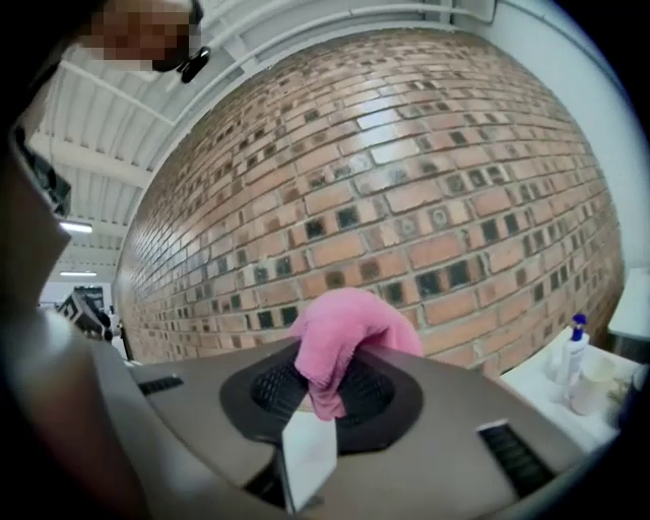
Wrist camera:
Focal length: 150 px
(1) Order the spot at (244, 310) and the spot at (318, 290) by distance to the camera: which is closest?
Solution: The spot at (318, 290)
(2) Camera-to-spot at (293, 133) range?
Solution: ~0.388 m
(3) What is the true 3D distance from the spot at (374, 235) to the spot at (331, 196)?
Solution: ~0.132 m
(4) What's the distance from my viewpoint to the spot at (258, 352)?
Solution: ~0.067 m
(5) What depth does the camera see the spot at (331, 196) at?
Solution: ~0.338 m
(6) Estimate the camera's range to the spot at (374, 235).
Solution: ~0.307 m
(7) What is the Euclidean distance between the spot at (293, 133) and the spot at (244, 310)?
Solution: ~0.548 m
